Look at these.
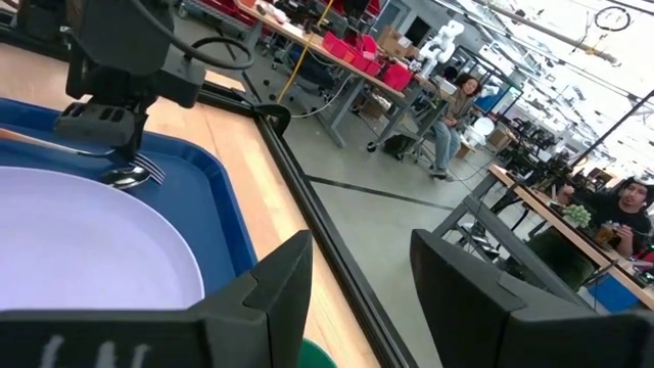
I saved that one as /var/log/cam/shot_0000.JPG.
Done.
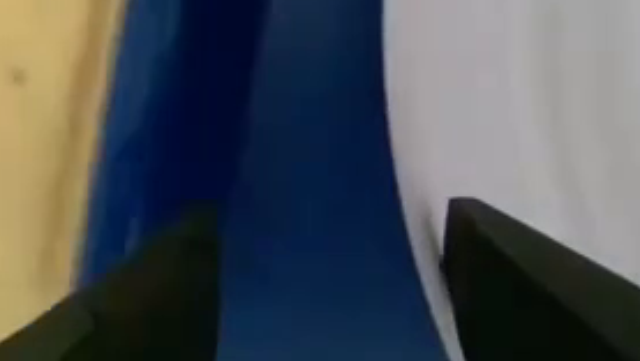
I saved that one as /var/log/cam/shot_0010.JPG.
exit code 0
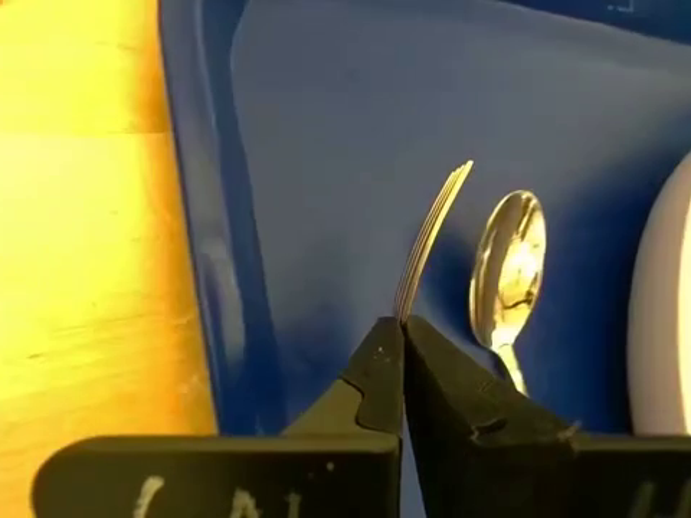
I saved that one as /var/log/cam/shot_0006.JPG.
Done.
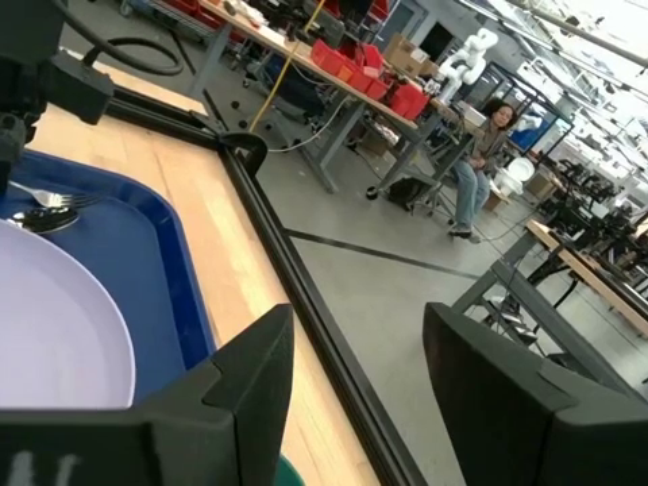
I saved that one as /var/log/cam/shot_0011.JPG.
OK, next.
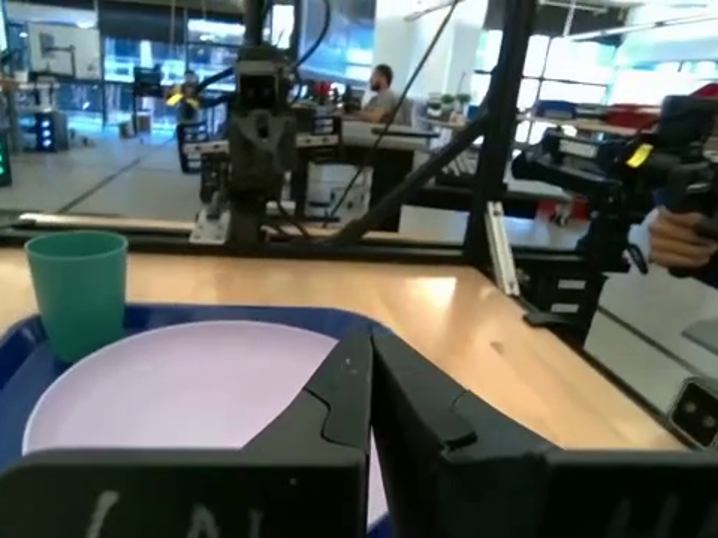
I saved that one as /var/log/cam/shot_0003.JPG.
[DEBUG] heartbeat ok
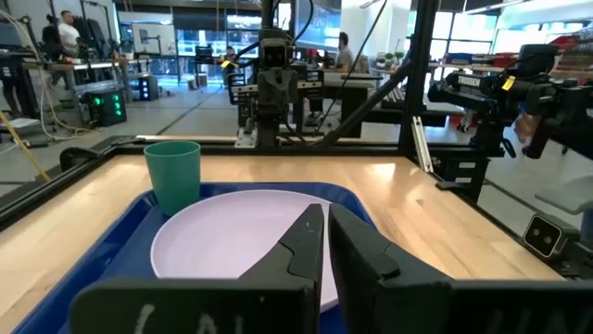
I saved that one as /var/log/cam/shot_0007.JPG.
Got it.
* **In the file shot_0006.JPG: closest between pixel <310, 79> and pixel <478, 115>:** pixel <310, 79>
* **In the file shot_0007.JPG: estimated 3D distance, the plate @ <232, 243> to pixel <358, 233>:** 33 centimeters
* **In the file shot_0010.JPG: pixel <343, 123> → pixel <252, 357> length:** 5 centimeters
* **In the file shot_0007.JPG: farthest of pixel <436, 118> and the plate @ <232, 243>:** pixel <436, 118>
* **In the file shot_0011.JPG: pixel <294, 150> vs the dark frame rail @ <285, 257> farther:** pixel <294, 150>
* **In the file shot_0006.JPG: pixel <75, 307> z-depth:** 11 centimeters
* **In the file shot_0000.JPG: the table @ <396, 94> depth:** 327 centimeters
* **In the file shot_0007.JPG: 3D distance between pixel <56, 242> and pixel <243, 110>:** 48 centimeters
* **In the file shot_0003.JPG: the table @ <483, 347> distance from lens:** 53 centimeters
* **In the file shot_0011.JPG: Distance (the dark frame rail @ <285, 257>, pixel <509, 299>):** 257 centimeters
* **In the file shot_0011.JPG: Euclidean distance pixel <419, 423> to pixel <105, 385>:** 185 centimeters
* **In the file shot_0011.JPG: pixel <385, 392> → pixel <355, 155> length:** 311 centimeters
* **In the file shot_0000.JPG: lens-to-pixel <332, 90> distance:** 360 centimeters
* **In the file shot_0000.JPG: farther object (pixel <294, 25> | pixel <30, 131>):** pixel <294, 25>
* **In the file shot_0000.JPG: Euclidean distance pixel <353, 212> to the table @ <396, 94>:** 143 centimeters
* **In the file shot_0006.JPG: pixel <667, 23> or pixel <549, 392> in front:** pixel <549, 392>
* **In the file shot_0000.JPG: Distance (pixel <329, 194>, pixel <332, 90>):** 155 centimeters
